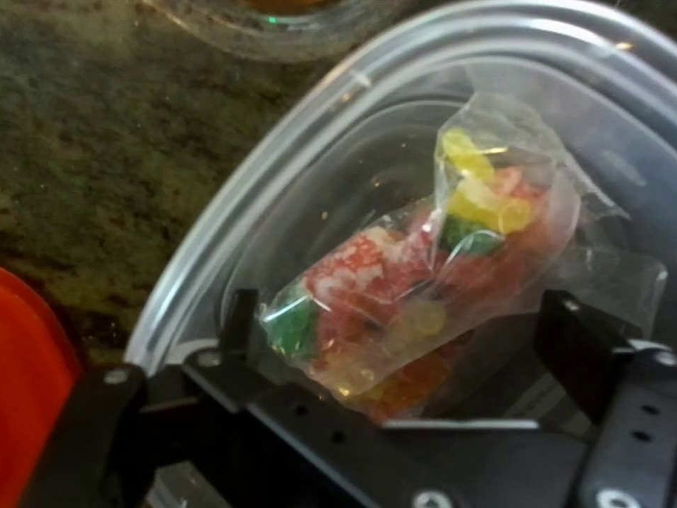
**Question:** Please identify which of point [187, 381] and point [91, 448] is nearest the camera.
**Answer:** Point [91, 448]

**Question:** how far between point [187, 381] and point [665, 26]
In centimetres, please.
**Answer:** Approximately 19.8 cm

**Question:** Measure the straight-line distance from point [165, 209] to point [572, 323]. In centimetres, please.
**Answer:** Approximately 14.1 cm

